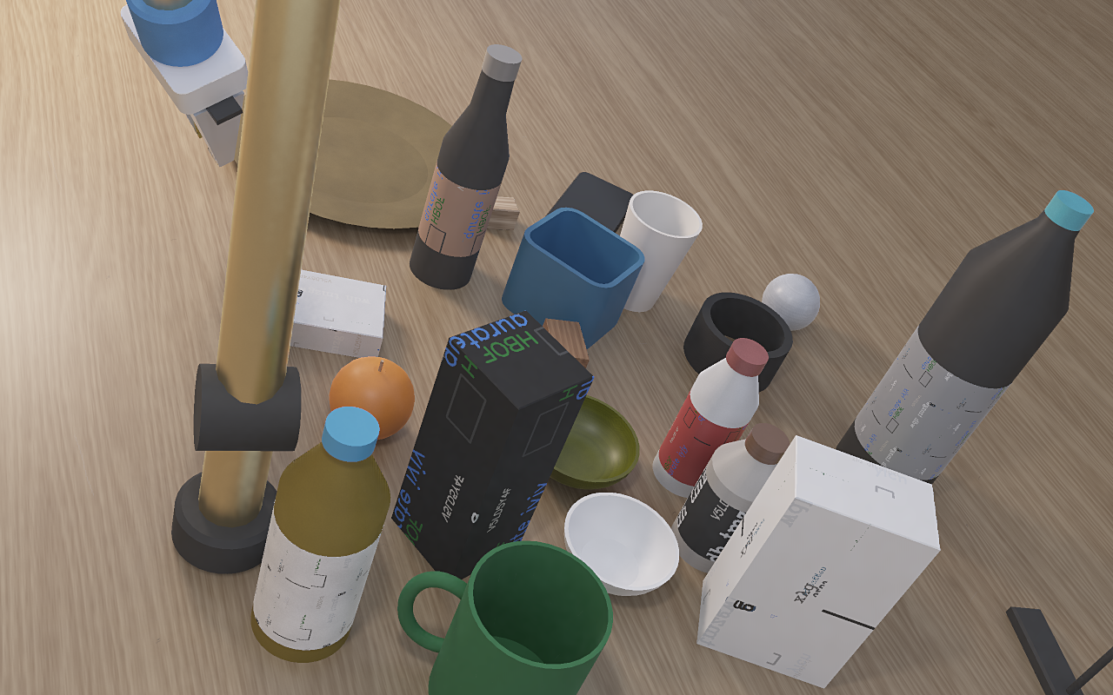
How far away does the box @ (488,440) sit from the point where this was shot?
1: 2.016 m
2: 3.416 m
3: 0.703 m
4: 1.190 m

3

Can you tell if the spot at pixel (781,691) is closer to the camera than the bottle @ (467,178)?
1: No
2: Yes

2

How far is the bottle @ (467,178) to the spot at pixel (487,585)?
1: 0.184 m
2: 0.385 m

2

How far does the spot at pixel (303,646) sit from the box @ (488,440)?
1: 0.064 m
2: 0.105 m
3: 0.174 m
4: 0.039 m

3

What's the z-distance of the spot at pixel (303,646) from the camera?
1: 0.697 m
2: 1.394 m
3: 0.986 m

1

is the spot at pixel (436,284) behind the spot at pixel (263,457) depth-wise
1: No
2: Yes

2

